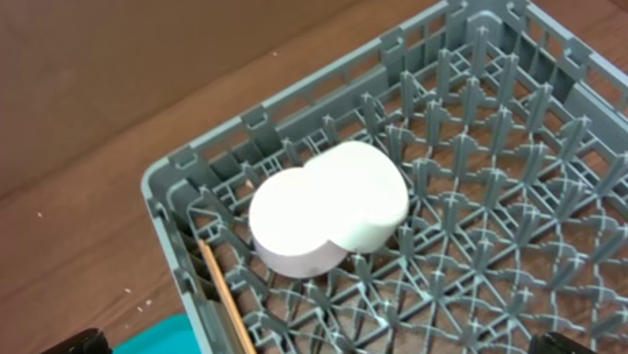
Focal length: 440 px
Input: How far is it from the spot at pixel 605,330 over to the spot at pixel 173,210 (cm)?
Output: 47.1cm
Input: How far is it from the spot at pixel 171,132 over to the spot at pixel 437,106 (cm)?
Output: 39.0cm
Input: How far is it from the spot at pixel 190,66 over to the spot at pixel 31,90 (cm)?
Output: 20.9cm
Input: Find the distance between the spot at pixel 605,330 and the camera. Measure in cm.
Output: 39.7cm
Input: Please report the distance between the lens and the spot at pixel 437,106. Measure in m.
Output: 0.500m
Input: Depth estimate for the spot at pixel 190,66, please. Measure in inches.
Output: 26.1in
